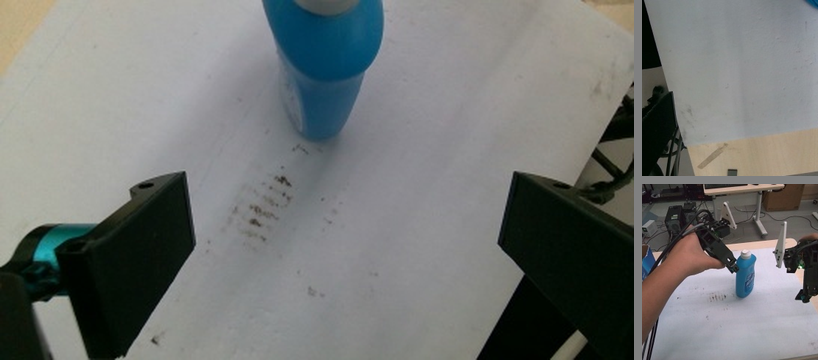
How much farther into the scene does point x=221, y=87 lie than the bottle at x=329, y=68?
15.7 centimeters
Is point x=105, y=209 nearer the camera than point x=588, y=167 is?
Yes
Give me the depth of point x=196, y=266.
29.0 centimeters
